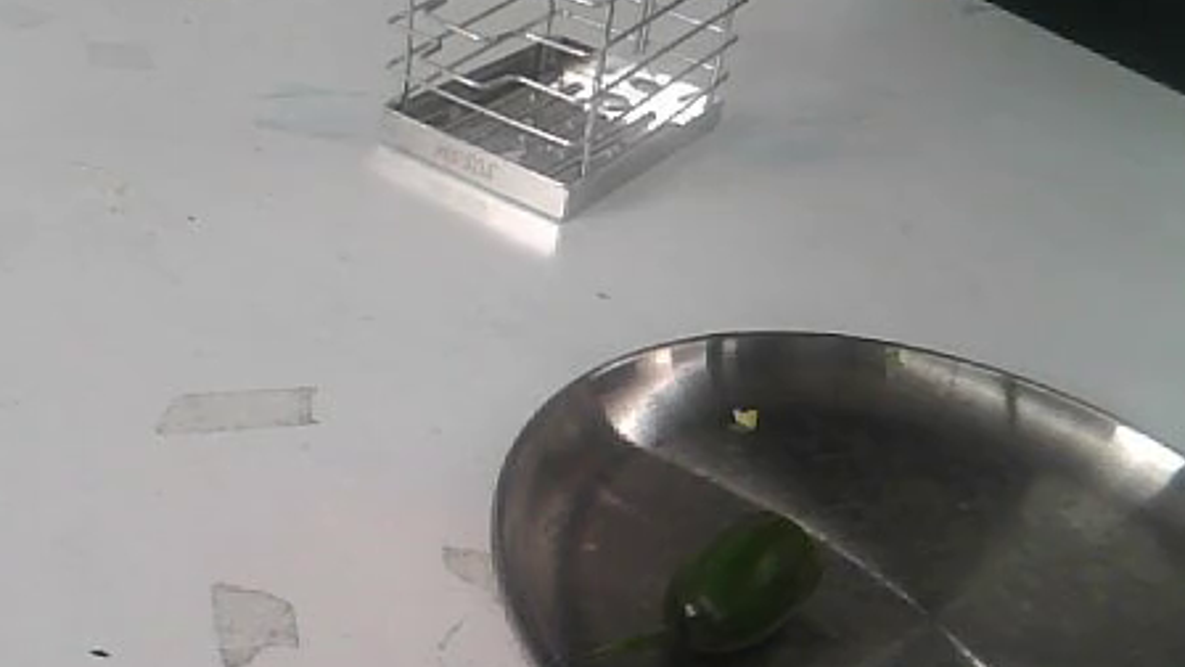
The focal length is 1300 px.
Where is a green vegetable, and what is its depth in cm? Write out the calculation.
Pixel: (739, 588)
Edge pixels: (677, 571), (749, 645)
Span in the image = √((749 - 677)² + (645 - 571)²) = 103 px
True span ≈ 2.7 cm
Distance from the camera = focal length × true span / span in the image = 1300 × 2.7 / 103 = 34.1 cm
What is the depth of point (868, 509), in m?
0.410
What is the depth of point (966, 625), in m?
0.373
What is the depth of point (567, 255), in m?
0.526
